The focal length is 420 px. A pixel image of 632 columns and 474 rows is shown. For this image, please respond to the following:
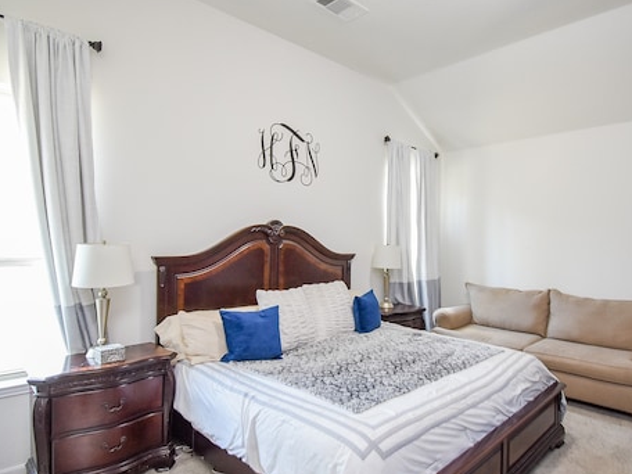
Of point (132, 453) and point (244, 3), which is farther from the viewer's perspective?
point (244, 3)

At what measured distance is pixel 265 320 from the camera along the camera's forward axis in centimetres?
277

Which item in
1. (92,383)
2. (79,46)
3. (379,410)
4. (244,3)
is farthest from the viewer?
(244,3)

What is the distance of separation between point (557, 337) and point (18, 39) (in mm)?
4719

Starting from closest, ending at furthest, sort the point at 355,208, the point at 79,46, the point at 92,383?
the point at 92,383, the point at 79,46, the point at 355,208

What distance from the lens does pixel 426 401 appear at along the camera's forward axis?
1.90m

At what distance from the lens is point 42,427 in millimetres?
2152

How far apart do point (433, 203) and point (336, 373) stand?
3.34 meters

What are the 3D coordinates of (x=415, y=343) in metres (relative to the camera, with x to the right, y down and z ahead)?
(0.72, 0.77, 2.95)

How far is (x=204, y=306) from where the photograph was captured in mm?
3116

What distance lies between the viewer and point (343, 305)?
3411 millimetres

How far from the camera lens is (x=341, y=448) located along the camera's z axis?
1.55 metres

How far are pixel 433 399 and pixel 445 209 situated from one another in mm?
3779

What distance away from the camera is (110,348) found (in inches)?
95.9

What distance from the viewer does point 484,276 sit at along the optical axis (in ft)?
16.0

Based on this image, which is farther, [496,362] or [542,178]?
[542,178]

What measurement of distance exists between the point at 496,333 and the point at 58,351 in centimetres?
372

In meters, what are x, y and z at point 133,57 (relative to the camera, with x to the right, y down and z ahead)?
(-1.22, -1.21, 3.00)

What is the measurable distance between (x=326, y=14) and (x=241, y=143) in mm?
1183

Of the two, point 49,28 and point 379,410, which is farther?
point 49,28

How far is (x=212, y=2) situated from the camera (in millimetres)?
3278

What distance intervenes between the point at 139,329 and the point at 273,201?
1467 millimetres

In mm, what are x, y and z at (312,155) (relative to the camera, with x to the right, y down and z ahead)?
(-18, -754, 3977)
